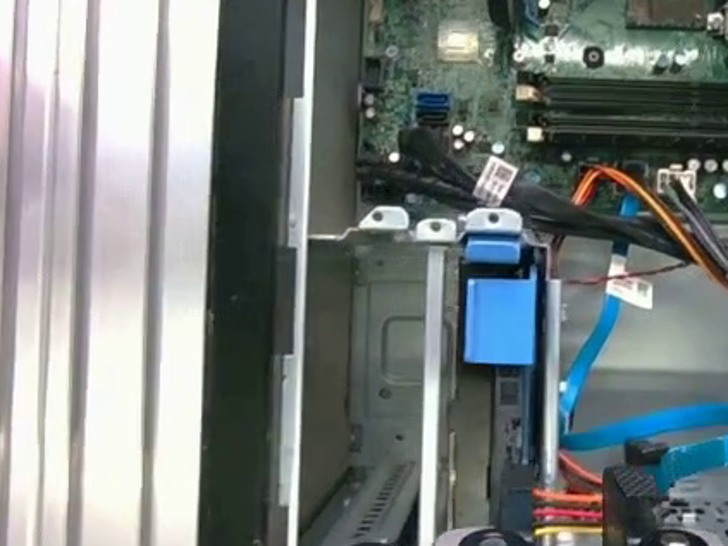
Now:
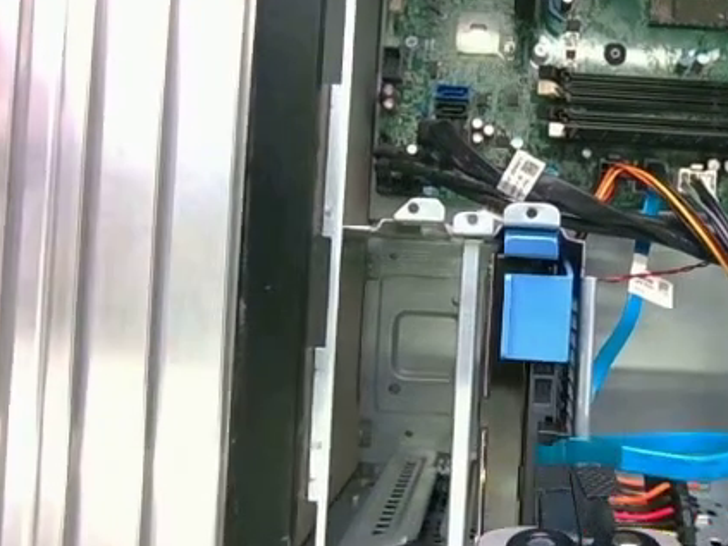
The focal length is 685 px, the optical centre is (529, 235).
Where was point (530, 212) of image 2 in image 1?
[492, 218]
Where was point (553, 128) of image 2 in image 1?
[531, 132]
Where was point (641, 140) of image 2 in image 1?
[620, 142]
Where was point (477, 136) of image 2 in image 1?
[458, 143]
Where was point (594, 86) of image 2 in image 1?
[574, 90]
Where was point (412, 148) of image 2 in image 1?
[394, 156]
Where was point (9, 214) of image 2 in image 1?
[7, 230]
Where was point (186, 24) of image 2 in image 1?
[174, 41]
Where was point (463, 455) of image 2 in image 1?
[432, 458]
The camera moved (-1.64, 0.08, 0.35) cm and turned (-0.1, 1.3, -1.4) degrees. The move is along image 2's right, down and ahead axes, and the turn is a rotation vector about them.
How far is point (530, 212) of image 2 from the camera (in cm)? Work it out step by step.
In image 1: (492, 218)
Lens distortion: small
Corrected for the turn = (492, 218) rotated by (0.1, -1.3, 1.4) degrees = (477, 216)
Disparity in x = 477 - 530 = -53 px
Pixels from centre = 477 - 529 = -52 px
Depth = (focal length · move right - pixels from centre · move ahead) / disparity = (685 · (-1.64) - (-52) · 0.35) / (-53) = (-1123.4 - (-18.2)) / (-53) = -1105.2 / (-53) = 20.9 cm
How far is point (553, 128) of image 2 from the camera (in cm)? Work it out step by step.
In image 1: (531, 132)
Lens distortion: small
Corrected for the turn = (531, 132) rotated by (0.1, -1.3, 1.4) degrees = (518, 131)
Disparity in x = 518 - 553 = -35 px
Pixels from centre = 518 - 529 = -11 px
Depth = (focal length · move right - pixels from centre · move ahead) / disparity = (685 · (-1.64) - (-11) · 0.35) / (-35) = (-1123.4 - (-3.85)) / (-35) = -1119.55 / (-35) = 32.0 cm
